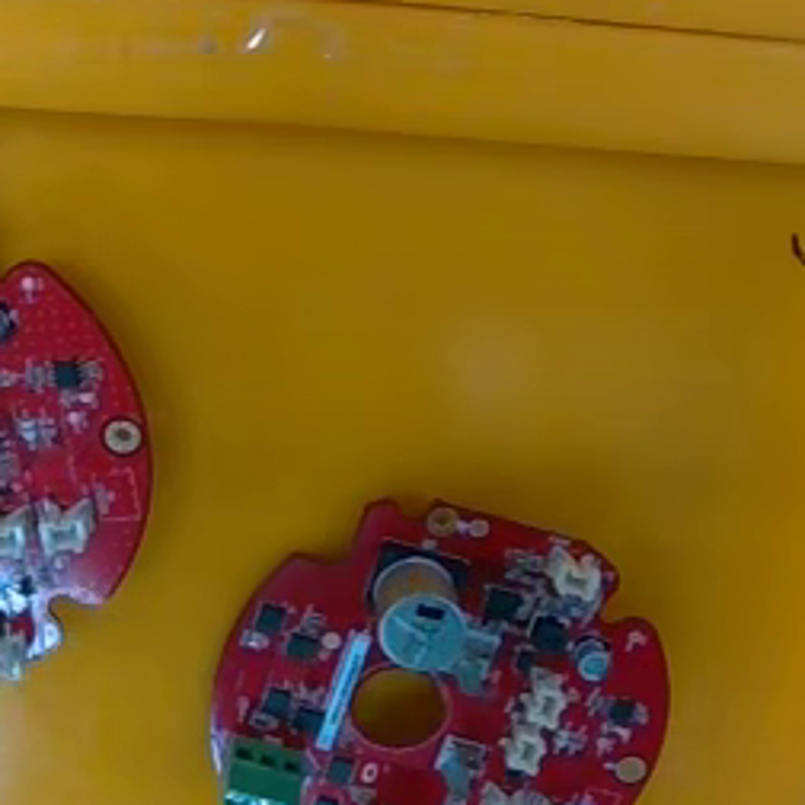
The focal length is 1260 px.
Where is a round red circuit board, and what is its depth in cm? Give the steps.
Location: (544, 726)
Edges: (234, 631), (646, 779)
Apparent span = √((646 − 234)² + (779 − 631)²) = 438 px
True span ≈ 9.1 cm
Distance from the camera = focal length × true span / apparent span = 1260 × 9.1 / 438 = 26.2 cm
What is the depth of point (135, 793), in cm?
26.6
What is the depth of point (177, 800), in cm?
26.7
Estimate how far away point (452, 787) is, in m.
0.258
